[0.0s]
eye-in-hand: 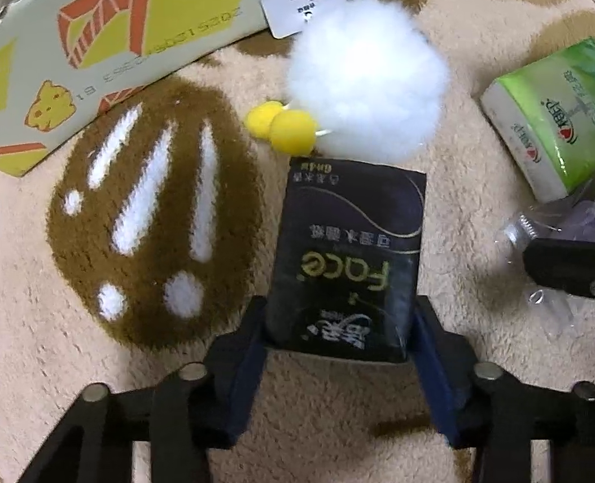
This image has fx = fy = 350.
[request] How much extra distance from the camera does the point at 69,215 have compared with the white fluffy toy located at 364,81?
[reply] 1.7 inches
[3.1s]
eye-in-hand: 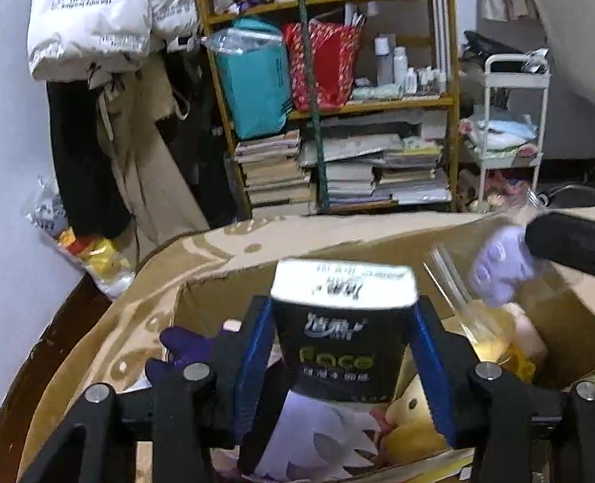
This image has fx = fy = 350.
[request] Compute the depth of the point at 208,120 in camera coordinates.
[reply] 40.7 inches
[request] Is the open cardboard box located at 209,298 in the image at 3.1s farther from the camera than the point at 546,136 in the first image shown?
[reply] Yep
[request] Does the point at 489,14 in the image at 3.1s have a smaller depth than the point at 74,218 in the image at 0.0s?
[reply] Nope
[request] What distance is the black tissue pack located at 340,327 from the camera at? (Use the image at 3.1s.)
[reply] 4.2 inches
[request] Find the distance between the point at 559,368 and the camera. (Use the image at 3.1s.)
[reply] 6.8 inches
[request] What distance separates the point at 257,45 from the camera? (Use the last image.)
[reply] 30.7 inches
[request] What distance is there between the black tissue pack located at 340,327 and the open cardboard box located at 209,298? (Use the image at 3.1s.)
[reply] 5.9 inches
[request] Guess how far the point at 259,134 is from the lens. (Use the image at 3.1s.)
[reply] 37.1 inches
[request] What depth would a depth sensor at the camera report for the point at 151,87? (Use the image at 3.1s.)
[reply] 33.7 inches
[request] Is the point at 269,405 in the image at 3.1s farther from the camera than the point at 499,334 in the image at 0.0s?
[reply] Yep
